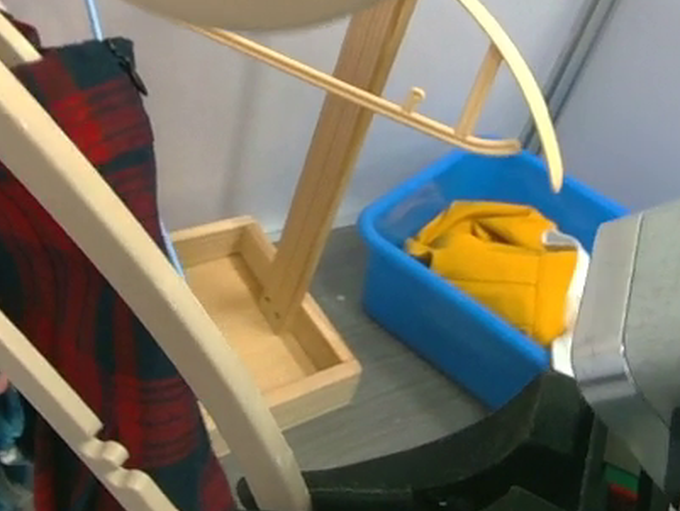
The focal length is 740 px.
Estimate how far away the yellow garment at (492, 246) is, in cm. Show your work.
Physical size ≈ 13.2 cm
Edge pixels: (443, 213), (567, 297)
Apparent size = √((567 - 443)² + (297 - 213)²) = 150 px
Distance from the camera = focal length × physical size / apparent size = 740 × 13.2 / 150 = 65.1 cm
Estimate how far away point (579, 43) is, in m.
0.953
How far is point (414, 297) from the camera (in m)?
0.622
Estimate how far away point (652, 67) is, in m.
0.915
